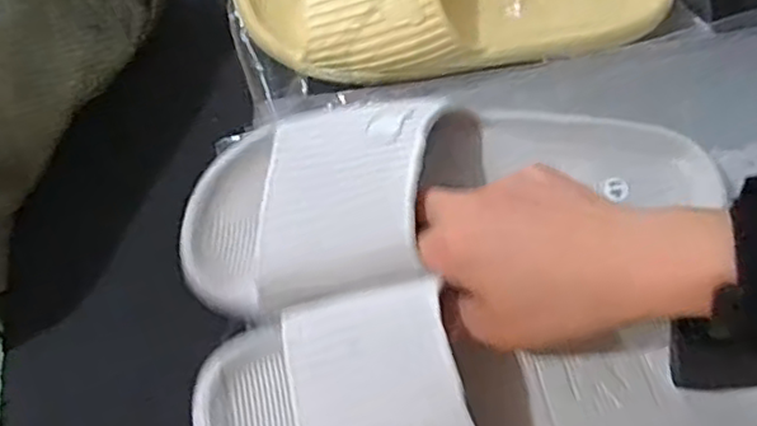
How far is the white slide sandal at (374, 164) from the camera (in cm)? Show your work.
Edges: (185, 283), (708, 153)
Physical size ~ 26.9 cm
Size in pixels = sqrt((708 - 185)**2 + (283 - 153)**2) = 539 px
Focal length ~ 740 px
Depth = focal length * physical size / size in pixels = 740 * 26.9 / 539 = 36.9 cm
